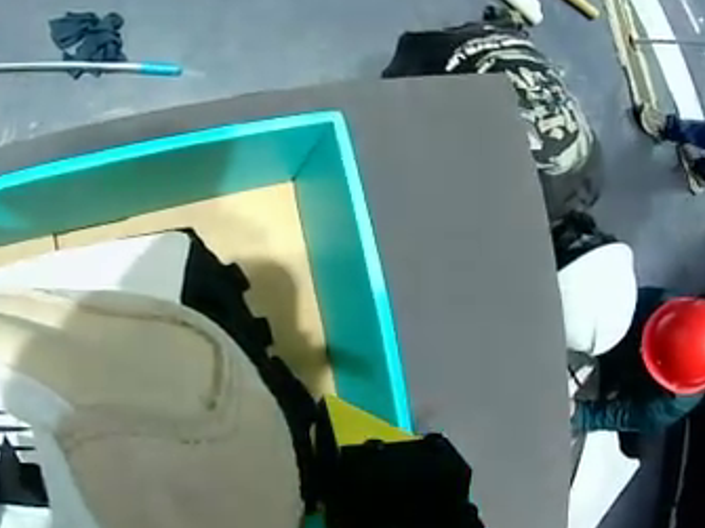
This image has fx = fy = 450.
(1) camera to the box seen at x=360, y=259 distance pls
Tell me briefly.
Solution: About 26.0 centimeters.
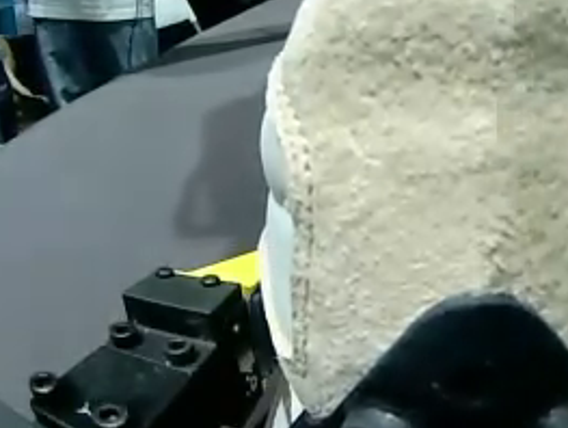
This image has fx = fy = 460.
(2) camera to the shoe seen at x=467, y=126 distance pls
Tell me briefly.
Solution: About 5.3 centimeters.
